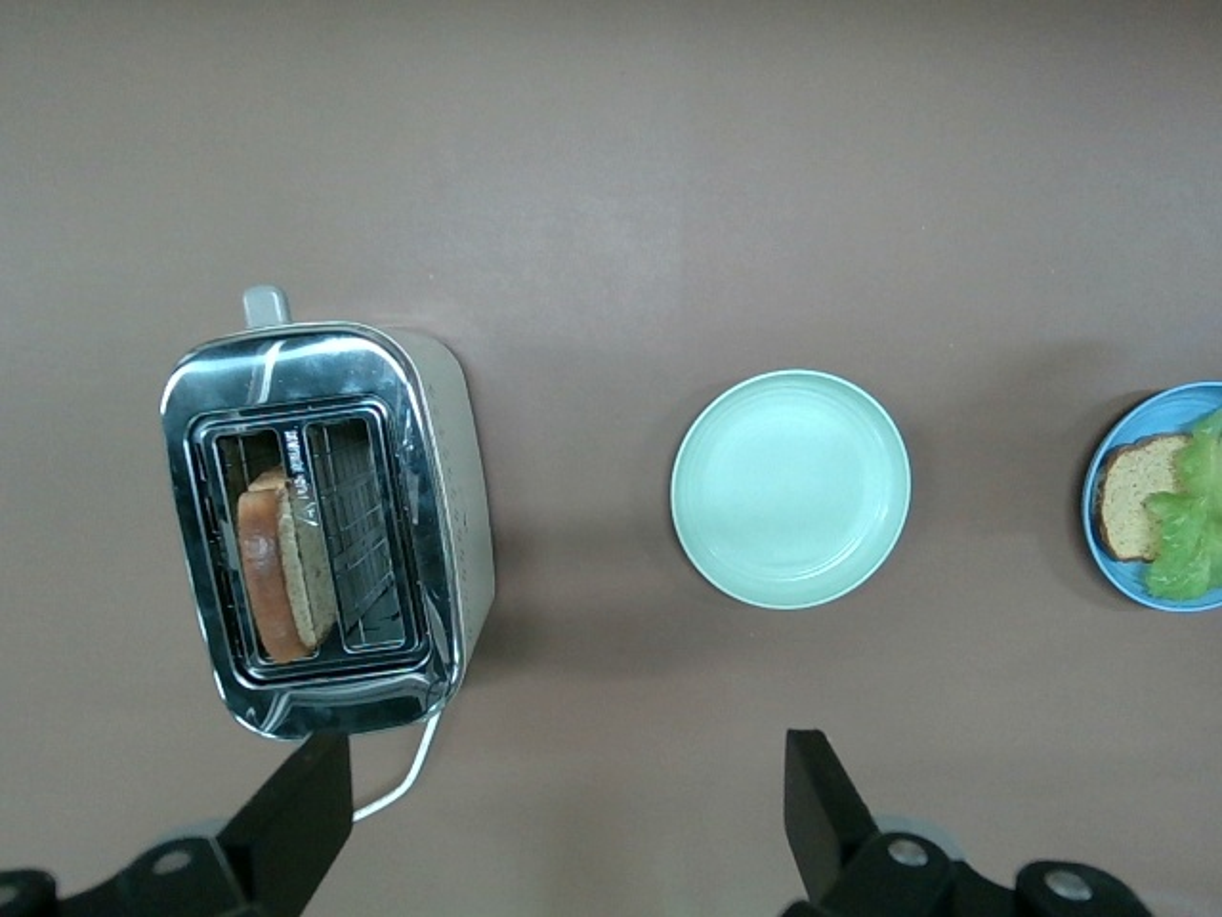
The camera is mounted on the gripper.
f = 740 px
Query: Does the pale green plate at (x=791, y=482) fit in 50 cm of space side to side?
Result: Yes
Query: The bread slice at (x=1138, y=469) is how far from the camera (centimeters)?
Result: Roughly 62.1 cm
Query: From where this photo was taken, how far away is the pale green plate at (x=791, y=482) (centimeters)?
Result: Roughly 62.1 cm
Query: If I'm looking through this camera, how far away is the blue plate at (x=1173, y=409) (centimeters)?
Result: Roughly 62.0 cm
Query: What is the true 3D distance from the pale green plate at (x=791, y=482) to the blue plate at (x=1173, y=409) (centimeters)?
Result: Roughly 33.0 cm
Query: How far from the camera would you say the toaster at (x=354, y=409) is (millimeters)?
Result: Roughly 420 mm
